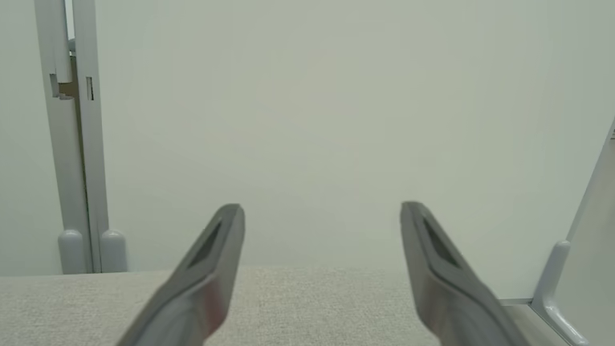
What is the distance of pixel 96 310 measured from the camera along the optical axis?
1.088ft

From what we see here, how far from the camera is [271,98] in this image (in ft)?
2.211

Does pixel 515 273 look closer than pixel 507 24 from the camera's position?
No

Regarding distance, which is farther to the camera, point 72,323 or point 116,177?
point 116,177

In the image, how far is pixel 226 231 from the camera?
9.8 centimetres

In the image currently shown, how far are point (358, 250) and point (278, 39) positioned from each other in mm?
447

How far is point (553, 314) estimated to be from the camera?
950mm

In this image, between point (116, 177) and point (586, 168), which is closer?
point (116, 177)

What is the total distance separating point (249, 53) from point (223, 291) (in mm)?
598

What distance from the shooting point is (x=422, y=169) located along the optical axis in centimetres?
78.8

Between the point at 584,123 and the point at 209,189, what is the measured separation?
2.566 feet

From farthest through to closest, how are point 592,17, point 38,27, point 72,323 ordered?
point 592,17, point 38,27, point 72,323

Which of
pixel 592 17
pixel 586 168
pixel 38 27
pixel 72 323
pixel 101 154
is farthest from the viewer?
pixel 586 168

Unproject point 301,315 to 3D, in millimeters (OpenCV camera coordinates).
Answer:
(-6, 132, 362)

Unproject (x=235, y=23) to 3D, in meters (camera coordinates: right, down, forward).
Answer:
(-0.112, -0.233, 0.621)

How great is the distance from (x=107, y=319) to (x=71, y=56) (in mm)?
448

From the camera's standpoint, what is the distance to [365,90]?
2.312 feet

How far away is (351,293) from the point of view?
411 mm

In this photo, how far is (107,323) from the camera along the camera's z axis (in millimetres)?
316

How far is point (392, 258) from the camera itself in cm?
85.1

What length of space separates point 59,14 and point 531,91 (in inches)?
32.49

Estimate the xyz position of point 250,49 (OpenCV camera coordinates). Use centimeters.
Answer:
(-9.2, -19.8, 63.9)

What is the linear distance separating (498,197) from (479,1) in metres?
0.405
